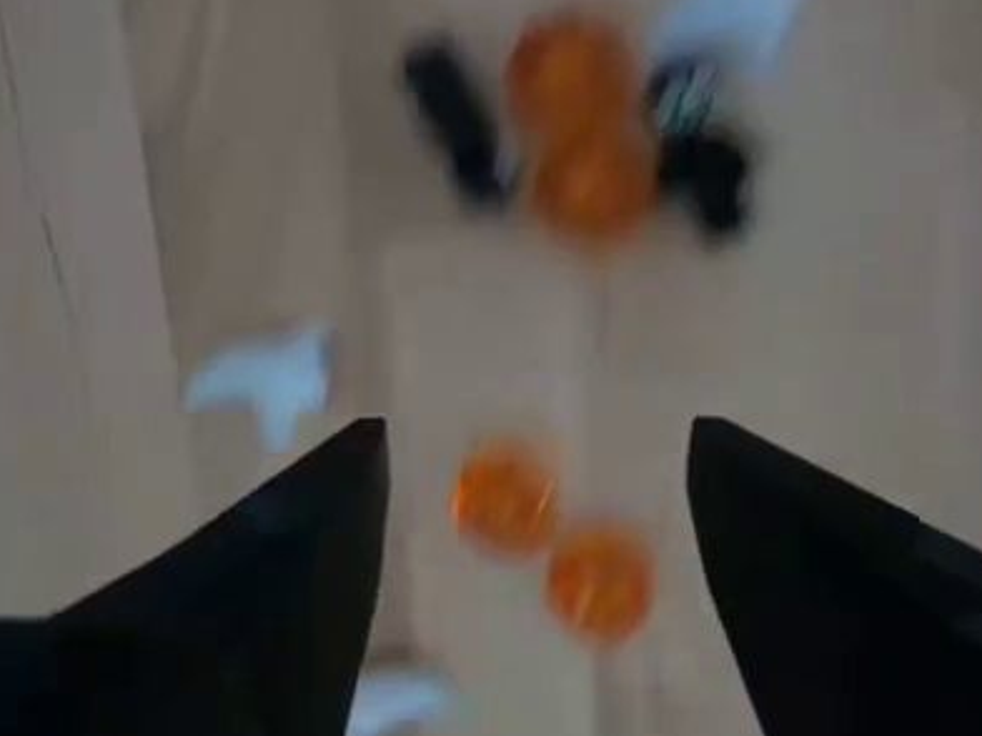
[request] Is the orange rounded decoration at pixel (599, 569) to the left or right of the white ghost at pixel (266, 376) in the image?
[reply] right
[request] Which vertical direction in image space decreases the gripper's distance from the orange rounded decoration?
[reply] down
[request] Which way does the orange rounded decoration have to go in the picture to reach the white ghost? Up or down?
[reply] up
